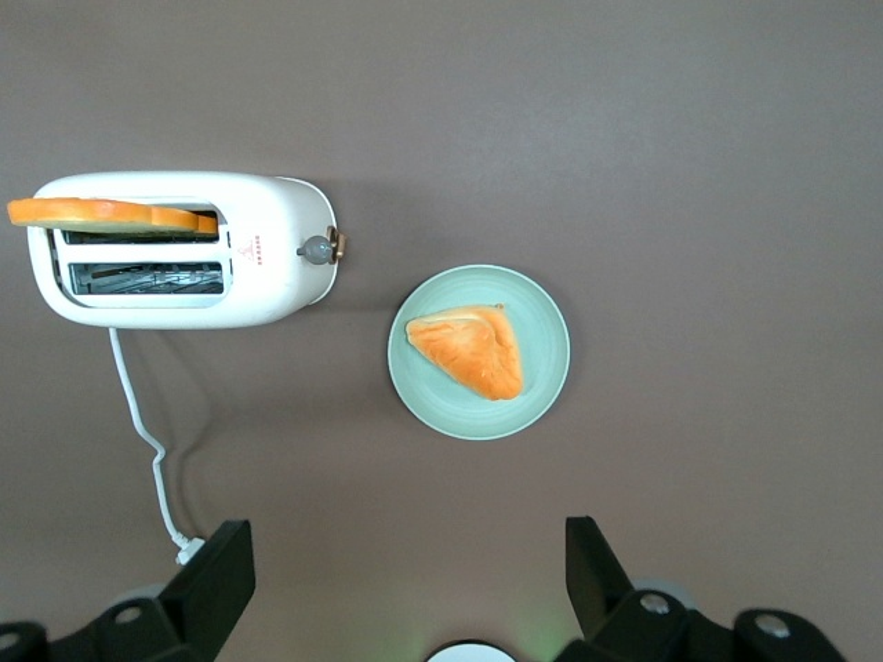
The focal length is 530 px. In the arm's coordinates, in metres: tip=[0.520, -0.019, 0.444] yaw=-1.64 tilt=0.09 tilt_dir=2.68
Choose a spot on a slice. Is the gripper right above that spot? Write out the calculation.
Slice: at (111, 213)
Going straight down, the gripper lands at: (454, 295)
Gap right in the picture ≈ -0.228 m
Gap up in the picture ≈ 0.093 m
Picture right, in the arm's axes = (cos(yaw), sin(yaw)) = (cos(-1.64), sin(-1.64)) = (-0.069, -0.998)
Picture up, in the arm's axes = (-sin(yaw), cos(yaw)) = (0.998, -0.069)
Move = gap right · picture right + gap up · picture up = -0.228 · (-0.069, -0.998) + 0.093 · (0.998, -0.069) = (0.109, 0.221) m
Goal = tip + move = (0.520, -0.019) + (0.109, 0.221) = (0.629, 0.202) m
Distance to move = √(0.109² + 0.221²) = 0.246 m
Lined up (within 0.02 m)? 0.246 ≥ 0.02, so no
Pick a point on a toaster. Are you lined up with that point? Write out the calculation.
Toaster: at (264, 255)
Going straight down, the gripper lands at: (454, 295)
Gap right in the picture ≈ -0.147 m
Gap up in the picture ≈ 0.058 m
Picture right, in the arm's axes = (cos(yaw), sin(yaw)) = (cos(-1.64), sin(-1.64)) = (-0.069, -0.998)
Picture up, in the arm's axes = (-sin(yaw), cos(yaw)) = (0.998, -0.069)
Move = gap right · picture right + gap up · picture up = -0.147 · (-0.069, -0.998) + 0.058 · (0.998, -0.069) = (0.068, 0.143) m
Goal = tip + move = (0.520, -0.019) + (0.068, 0.143) = (0.588, 0.124) m
Distance to move = √(0.068² + 0.143²) = 0.158 m
Lined up (within 0.02 m)? 0.158 ≥ 0.02, so no
